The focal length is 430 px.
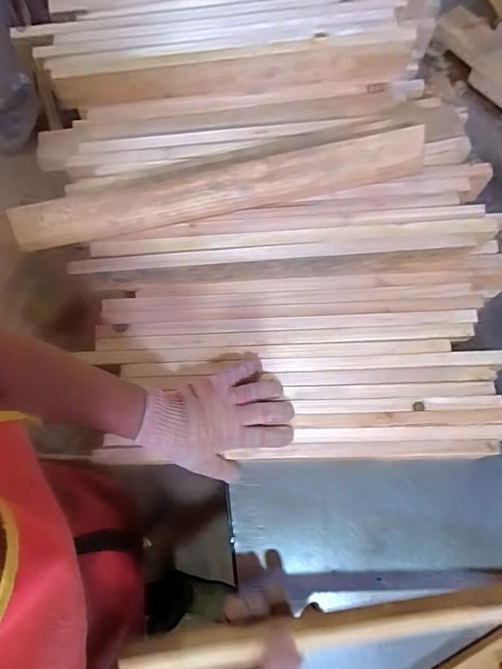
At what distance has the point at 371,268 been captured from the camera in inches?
23.37

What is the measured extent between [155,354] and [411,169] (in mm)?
391

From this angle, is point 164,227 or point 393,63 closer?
point 164,227

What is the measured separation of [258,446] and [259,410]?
1.70 inches

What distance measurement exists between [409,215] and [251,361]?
0.262m

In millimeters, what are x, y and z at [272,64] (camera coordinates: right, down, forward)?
(24, -363, 689)

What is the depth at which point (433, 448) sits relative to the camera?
532 mm

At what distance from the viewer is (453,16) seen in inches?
30.33

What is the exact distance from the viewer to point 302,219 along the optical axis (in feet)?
1.890

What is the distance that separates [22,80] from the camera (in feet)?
4.755

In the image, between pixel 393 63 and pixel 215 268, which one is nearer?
pixel 215 268

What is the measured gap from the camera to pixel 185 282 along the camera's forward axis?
23.40 inches

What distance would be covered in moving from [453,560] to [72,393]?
0.505m

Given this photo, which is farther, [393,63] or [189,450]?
[393,63]

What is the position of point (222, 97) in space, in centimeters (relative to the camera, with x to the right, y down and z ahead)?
(-4.6, -33.5, 71.1)

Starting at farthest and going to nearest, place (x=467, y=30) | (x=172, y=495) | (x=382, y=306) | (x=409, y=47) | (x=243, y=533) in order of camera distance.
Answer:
(x=172, y=495) > (x=467, y=30) > (x=409, y=47) > (x=382, y=306) > (x=243, y=533)

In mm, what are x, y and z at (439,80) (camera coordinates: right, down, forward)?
(294, -389, 802)

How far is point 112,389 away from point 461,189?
488mm

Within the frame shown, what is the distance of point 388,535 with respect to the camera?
535mm

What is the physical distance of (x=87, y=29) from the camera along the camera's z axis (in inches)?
27.40

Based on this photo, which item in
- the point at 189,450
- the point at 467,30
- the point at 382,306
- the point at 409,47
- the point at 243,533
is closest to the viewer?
the point at 189,450

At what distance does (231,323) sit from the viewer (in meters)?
0.582

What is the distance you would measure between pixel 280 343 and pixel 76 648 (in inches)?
16.16
